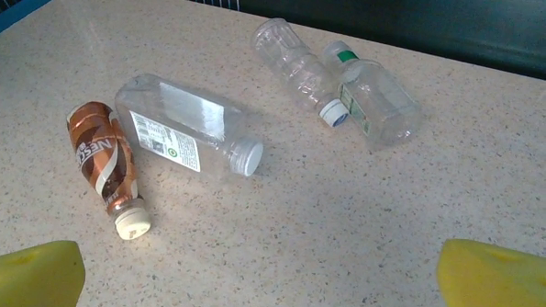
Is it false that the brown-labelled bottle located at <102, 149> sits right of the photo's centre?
yes
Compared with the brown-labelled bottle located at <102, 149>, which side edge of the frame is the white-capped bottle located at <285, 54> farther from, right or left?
left
